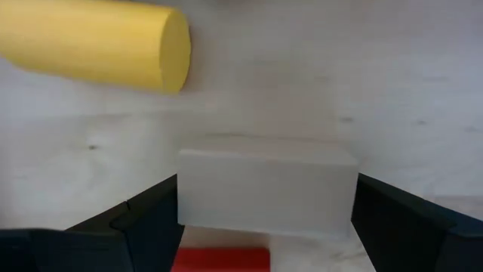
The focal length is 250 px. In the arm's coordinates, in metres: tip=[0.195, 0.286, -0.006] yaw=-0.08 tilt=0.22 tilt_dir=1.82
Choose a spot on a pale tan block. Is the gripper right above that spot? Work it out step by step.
Pale tan block: pixel (265, 187)
Going straight down, the gripper lands at: (266, 181)
Error right in the picture ≈ -0.001 m
Error up in the picture ≈ 0.007 m, ignoring height (the point only appears below the landing spot because of the viewpoint)
Picture right, in the arm's axes = (cos(yaw), sin(yaw)) = (cos(-0.08), sin(-0.08)) = (0.997, -0.080)
Picture up, in the arm's axes = (-sin(yaw), cos(yaw)) = (0.080, 0.997)
Move = error right · picture right + error up · picture up = -0.001 · (0.997, -0.080) + 0.007 · (0.080, 0.997) = (0.000, 0.007) m
New position = tip + move = (0.195, 0.286) + (0.000, 0.007) = (0.195, 0.293) m
Distance to move = √(0.000² + 0.007²) = 0.007 m
Lined up (within 0.02 m)? 0.007 < 0.02, so yes
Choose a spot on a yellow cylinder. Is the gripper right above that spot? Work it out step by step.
Yellow cylinder: pixel (98, 41)
Going straight down, the gripper lands at: (266, 181)
Error right in the picture ≈ -0.057 m
Error up in the picture ≈ 0.056 m
Picture right, in the arm's axes = (cos(yaw), sin(yaw)) = (cos(-0.08), sin(-0.08)) = (0.997, -0.080)
Picture up, in the arm's axes = (-sin(yaw), cos(yaw)) = (0.080, 0.997)
Move = error right · picture right + error up · picture up = -0.057 · (0.997, -0.080) + 0.056 · (0.080, 0.997) = (-0.052, 0.060) m
New position = tip + move = (0.195, 0.286) + (-0.052, 0.060) = (0.143, 0.346) m
Distance to move = √((-0.052)² + 0.060²) = 0.079 m
Lined up (within 0.02 m)? 0.079 ≥ 0.02, so no
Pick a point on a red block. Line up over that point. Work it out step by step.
Red block: pixel (220, 259)
Going straight down, the gripper lands at: (266, 181)
Error right in the picture ≈ -0.022 m
Error up in the picture ≈ -0.041 m
Picture right, in the arm's axes = (cos(yaw), sin(yaw)) = (cos(-0.08), sin(-0.08)) = (0.997, -0.080)
Picture up, in the arm's axes = (-sin(yaw), cos(yaw)) = (0.080, 0.997)
Move = error right · picture right + error up · picture up = -0.022 · (0.997, -0.080) + (-0.041) · (0.080, 0.997) = (-0.025, -0.039) m
New position = tip + move = (0.195, 0.286) + (-0.025, -0.039) = (0.170, 0.247) m
Distance to move = √((-0.025)² + (-0.039)²) = 0.046 m
Already lined up (within 0.02 m)? 0.046 ≥ 0.02, so no
